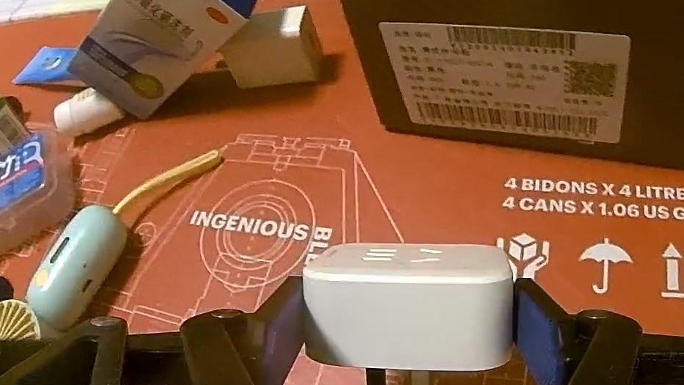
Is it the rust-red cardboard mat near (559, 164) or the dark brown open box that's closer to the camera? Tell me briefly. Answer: I'd say the dark brown open box.
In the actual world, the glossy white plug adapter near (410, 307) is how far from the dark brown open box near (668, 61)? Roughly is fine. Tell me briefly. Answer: Best guess: 140 millimeters.
